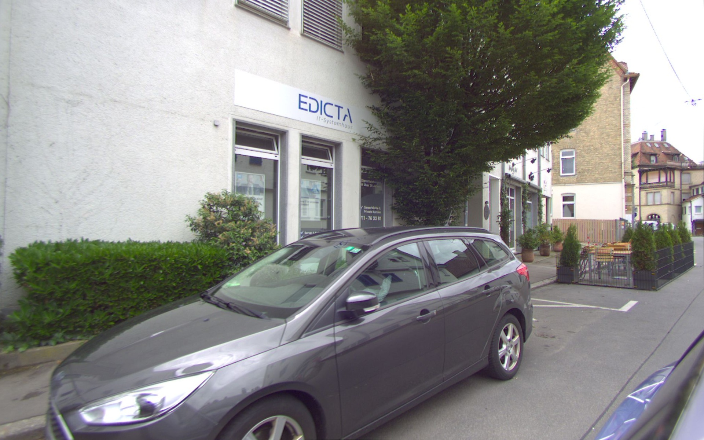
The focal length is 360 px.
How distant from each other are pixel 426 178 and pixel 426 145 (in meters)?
0.69

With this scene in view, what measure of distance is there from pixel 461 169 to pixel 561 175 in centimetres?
2503

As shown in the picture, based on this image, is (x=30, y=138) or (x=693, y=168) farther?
(x=693, y=168)

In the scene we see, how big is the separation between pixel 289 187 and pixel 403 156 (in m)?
3.03

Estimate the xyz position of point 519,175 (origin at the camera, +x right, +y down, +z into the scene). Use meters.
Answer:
(7.15, -1.61, 15.12)

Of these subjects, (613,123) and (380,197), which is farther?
(613,123)

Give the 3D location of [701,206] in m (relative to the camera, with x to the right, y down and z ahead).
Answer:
(51.93, -1.30, 53.37)

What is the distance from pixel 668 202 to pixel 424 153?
69.1 m

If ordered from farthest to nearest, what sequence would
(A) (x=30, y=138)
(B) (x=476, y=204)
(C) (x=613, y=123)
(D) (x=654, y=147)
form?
(D) (x=654, y=147), (C) (x=613, y=123), (B) (x=476, y=204), (A) (x=30, y=138)

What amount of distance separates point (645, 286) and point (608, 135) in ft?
77.9

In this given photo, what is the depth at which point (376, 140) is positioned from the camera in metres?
8.57

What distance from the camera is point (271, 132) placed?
22.9 feet

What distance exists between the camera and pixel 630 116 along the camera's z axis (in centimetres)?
2618

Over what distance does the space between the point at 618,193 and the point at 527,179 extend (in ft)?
55.4

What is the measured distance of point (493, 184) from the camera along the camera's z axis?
13.4 m

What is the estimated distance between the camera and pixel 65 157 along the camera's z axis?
4730 millimetres

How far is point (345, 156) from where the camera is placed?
7954 millimetres

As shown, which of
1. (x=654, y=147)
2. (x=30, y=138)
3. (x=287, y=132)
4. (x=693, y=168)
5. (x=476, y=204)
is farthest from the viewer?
(x=654, y=147)

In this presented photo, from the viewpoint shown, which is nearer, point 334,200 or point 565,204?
point 334,200

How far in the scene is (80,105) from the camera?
15.8 ft

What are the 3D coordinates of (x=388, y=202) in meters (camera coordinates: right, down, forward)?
(1.01, -0.30, 8.96)

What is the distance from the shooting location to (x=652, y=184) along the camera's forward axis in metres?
59.2

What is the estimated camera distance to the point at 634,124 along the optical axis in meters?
26.1
